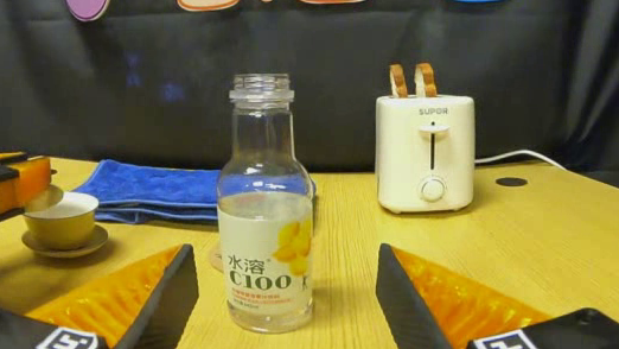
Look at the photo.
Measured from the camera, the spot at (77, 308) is 0.088 m away.
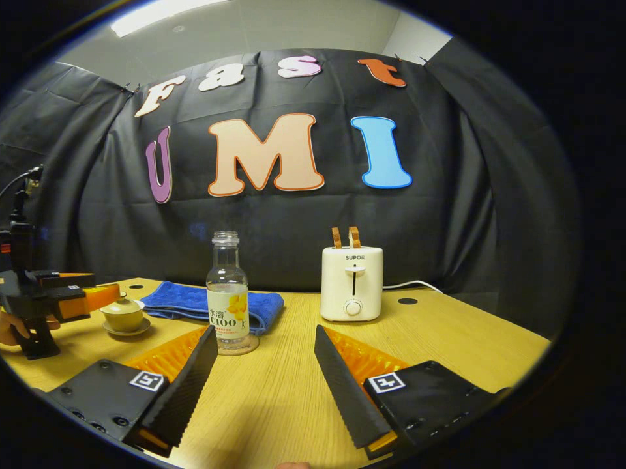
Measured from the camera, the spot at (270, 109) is 0.545 m away.
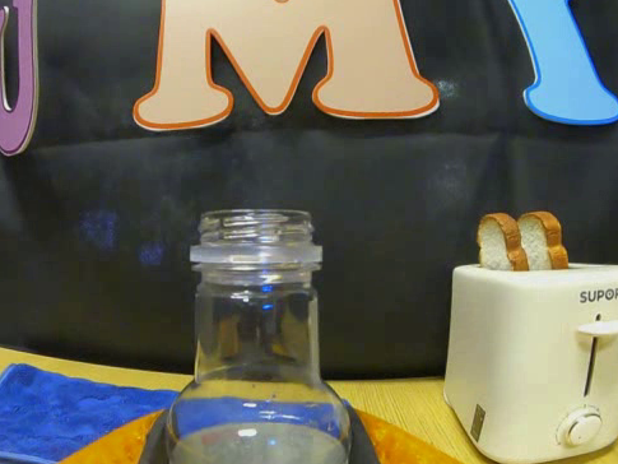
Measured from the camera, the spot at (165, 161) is 0.443 m away.
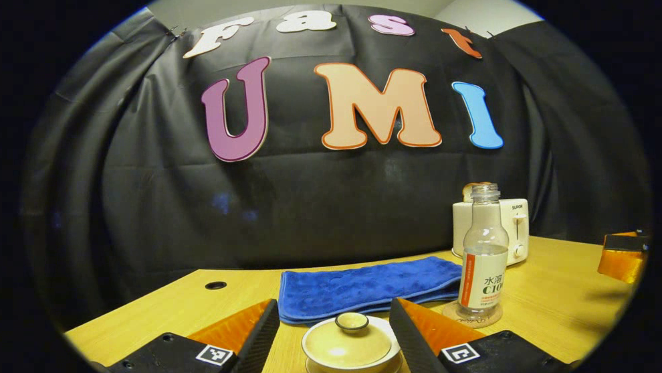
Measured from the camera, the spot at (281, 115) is 0.550 m away.
